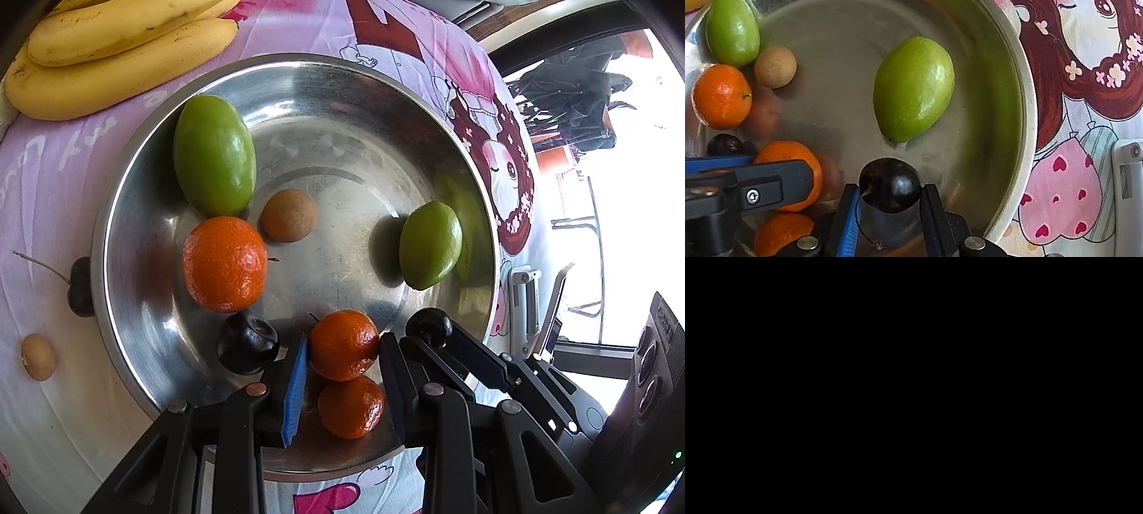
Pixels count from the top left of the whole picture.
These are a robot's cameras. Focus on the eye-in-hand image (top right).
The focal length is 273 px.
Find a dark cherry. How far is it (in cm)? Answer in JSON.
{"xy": [889, 184], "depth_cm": 11.2}
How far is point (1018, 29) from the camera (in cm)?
16.0
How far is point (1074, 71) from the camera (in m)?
0.149
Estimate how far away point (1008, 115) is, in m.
0.129
